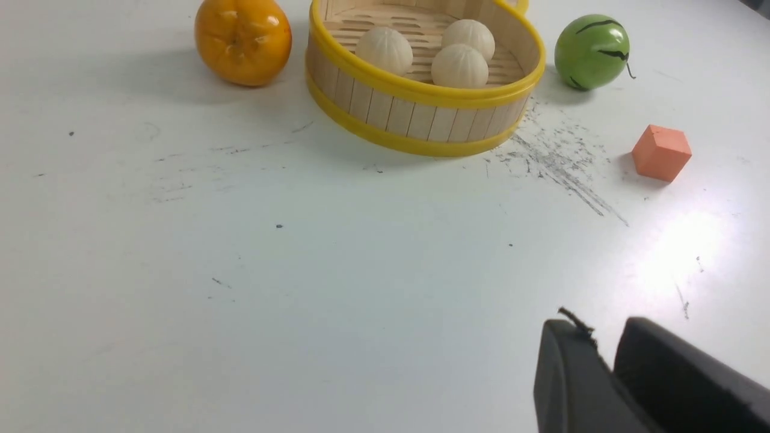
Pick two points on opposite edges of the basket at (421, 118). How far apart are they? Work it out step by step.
Real size ≈ 20.9 cm
Edges: (306, 78), (539, 78)
Size in pixels = 539 − 306 = 233 px
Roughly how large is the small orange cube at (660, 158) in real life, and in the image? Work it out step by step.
Real size ≈ 4.7 cm
Edges: (655, 178), (668, 128)
Size in pixels = √((668 − 655)² + (178 − 128)²) = 52 px
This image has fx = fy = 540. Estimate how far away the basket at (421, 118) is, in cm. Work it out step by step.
Distance from the camera = focal length × real size ÷ size in pixels = 540 × 20.9 ÷ 233 = 48.4 cm
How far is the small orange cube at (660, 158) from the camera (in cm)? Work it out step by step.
Distance from the camera = focal length × real size ÷ size in pixels = 540 × 4.7 ÷ 52 = 48.8 cm
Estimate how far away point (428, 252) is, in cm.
40.1
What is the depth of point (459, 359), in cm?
34.5
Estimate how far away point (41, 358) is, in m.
0.297
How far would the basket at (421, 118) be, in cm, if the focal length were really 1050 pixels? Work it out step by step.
Distance from the camera = focal length × real size ÷ size in pixels = 1050 × 20.9 ÷ 233 = 94.2 cm
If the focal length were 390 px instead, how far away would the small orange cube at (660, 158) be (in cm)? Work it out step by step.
Distance from the camera = focal length × real size ÷ size in pixels = 390 × 4.7 ÷ 52 = 35.2 cm
